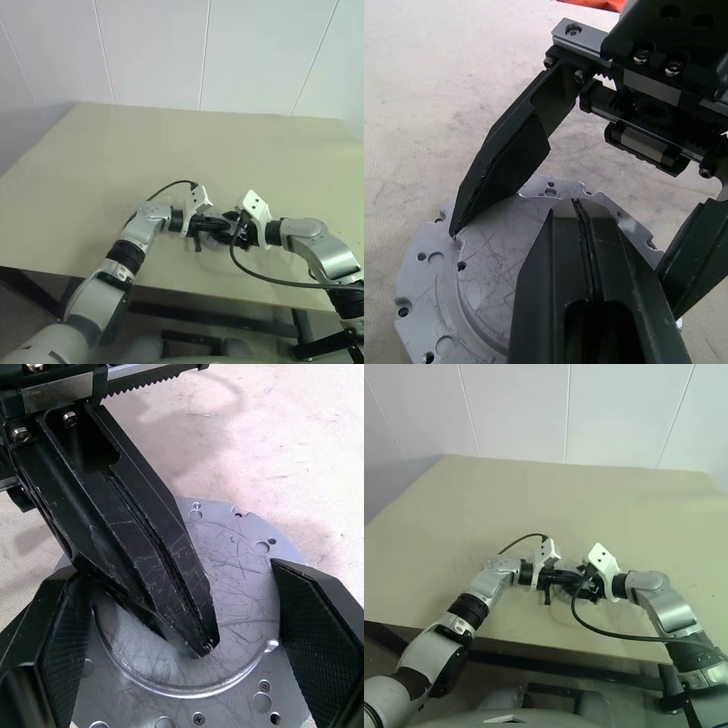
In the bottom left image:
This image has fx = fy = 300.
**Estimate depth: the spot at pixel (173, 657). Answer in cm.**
Its depth is about 8.5 cm.

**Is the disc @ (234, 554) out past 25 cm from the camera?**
No

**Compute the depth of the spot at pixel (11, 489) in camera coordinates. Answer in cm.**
The depth is 9.4 cm.

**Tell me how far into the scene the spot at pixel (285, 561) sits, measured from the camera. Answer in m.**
Roughly 0.102 m from the viewpoint.

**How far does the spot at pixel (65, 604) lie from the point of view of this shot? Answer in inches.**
Looks like 2.7 in.

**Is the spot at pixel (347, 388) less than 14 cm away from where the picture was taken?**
No

